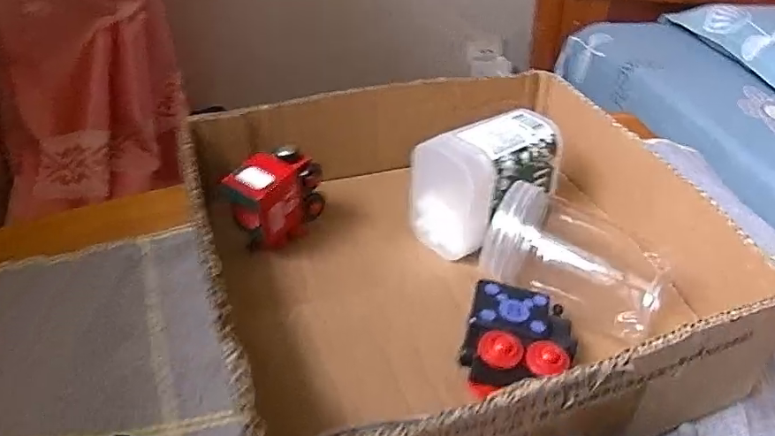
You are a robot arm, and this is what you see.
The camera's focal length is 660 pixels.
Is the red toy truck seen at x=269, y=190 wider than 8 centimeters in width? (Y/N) N.
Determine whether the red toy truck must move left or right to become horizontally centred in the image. Right.
